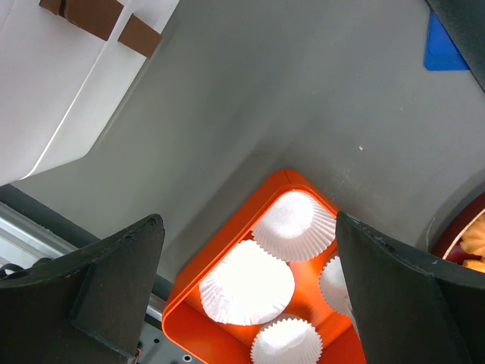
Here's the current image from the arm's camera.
The forward distance from the fingertips along the approach axis to the white paper cup located at (x=248, y=290) is 30 millimeters.
Horizontally, the orange box located at (x=216, y=343) is offset from the gripper to the left.
